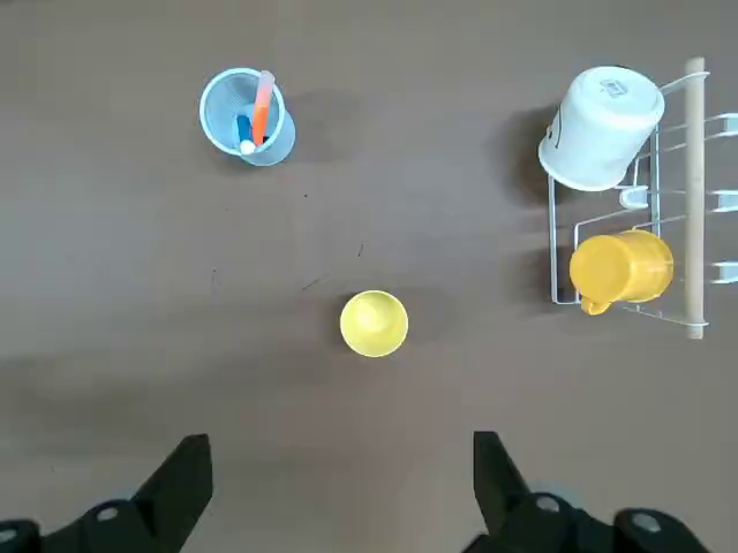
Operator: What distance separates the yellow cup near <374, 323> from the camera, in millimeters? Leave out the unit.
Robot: 557
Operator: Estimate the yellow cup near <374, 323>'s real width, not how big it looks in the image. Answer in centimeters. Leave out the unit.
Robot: 7.9
